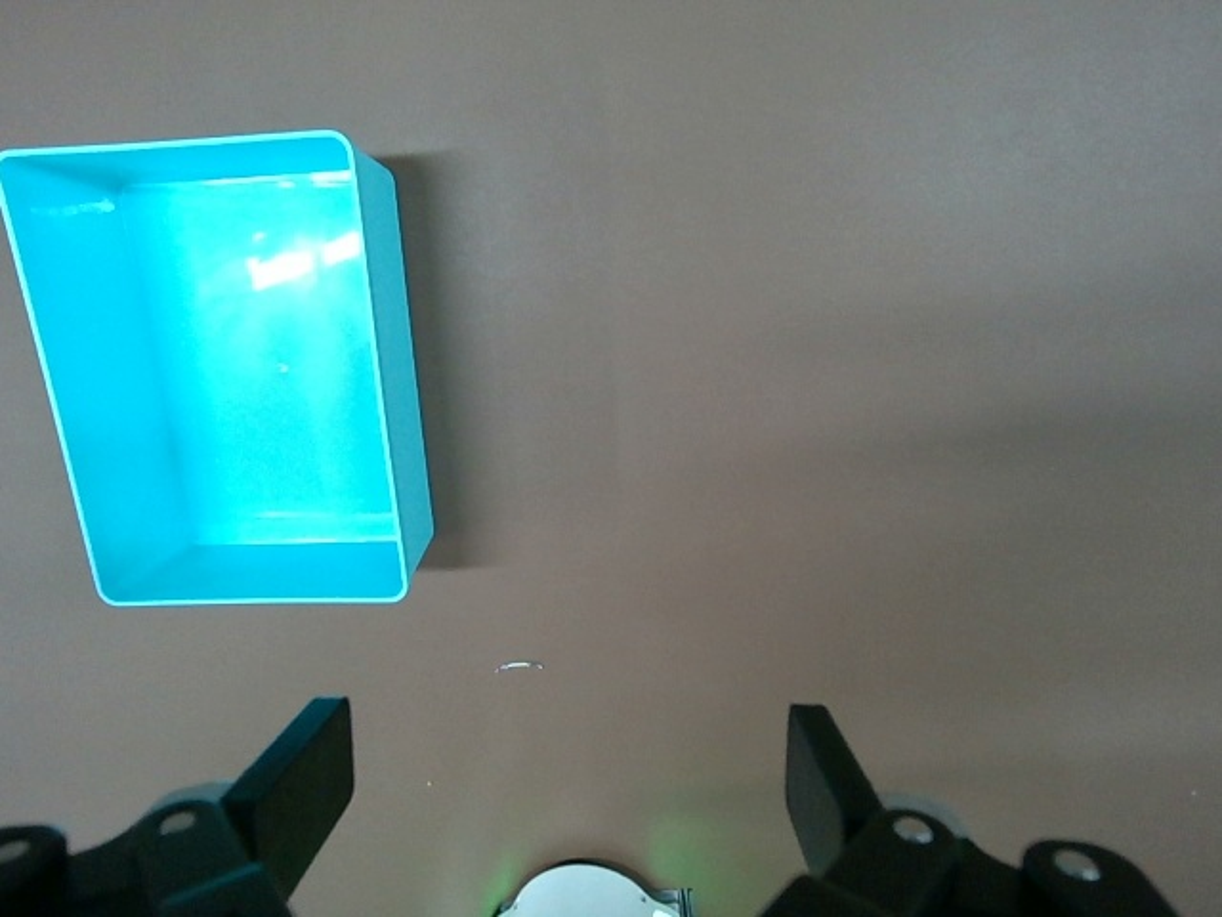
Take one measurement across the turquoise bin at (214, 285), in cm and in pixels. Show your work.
Real size ≈ 32.5 cm
Opposite edges: (192, 140), (243, 602)
Size in pixels = √((243 - 192)² + (602 - 140)²) = 465 px
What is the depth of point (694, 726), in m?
0.668
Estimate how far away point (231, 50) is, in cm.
54.0
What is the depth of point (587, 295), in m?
0.573
